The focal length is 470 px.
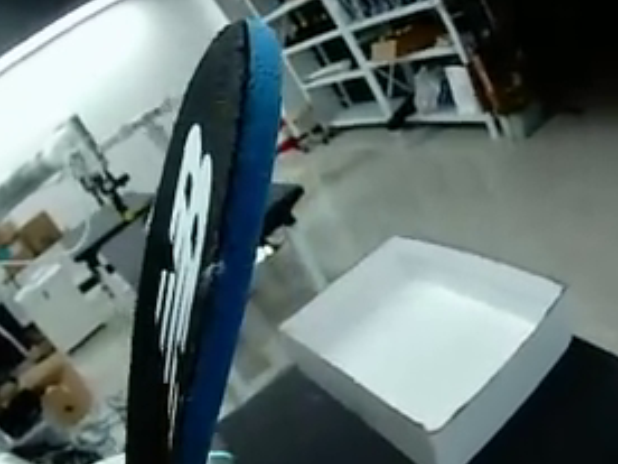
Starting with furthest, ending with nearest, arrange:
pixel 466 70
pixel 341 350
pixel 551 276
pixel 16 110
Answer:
pixel 16 110
pixel 466 70
pixel 551 276
pixel 341 350

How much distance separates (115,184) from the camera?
152.3 cm

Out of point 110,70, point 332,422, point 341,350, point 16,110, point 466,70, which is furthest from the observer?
point 110,70

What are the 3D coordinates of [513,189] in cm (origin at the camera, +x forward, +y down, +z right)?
(262.0, -29.9, 121.7)

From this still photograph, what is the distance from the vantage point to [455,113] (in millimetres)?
3559

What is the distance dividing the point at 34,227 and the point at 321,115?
3200 mm

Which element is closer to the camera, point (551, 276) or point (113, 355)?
point (551, 276)

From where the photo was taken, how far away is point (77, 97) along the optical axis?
4070mm

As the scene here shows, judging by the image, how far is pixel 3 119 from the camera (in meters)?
3.751

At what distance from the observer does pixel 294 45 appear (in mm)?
4729

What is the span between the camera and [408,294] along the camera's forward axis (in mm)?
869

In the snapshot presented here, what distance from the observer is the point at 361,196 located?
136.17 inches

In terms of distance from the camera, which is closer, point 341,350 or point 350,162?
point 341,350

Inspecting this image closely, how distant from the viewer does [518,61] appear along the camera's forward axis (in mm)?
3133

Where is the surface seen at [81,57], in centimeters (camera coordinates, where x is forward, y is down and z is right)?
(407.1, -182.3, -205.8)

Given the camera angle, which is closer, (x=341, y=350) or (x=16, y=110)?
(x=341, y=350)

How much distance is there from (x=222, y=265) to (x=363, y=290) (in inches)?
30.64

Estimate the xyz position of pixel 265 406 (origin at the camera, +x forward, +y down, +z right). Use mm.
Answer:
(773, 297, -69)

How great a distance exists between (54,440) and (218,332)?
244.3 centimetres

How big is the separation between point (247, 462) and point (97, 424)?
1.945 m

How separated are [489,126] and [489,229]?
1.261 m

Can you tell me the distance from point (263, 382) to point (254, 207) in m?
2.178

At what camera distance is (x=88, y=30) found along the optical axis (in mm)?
4074
